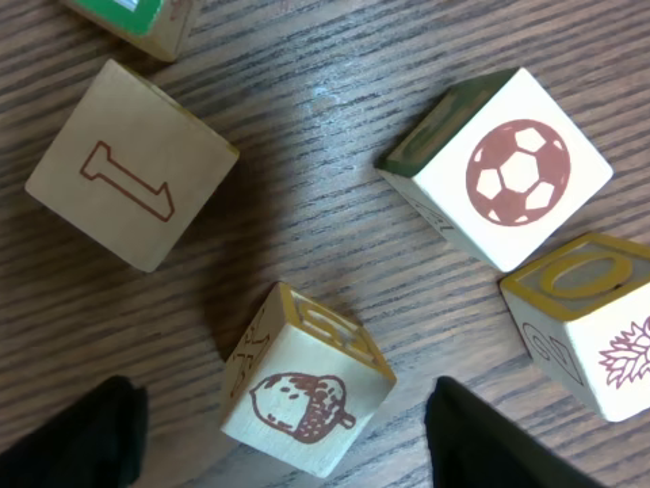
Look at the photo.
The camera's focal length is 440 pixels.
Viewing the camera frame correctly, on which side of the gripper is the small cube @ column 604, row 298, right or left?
Right.
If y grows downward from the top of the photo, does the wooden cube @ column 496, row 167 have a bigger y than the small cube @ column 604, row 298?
No.
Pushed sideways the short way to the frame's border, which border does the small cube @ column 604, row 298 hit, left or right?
Right.
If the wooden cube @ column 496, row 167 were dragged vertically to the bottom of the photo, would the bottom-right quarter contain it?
Yes.
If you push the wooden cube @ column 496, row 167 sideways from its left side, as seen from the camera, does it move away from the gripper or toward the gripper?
Away from the gripper.
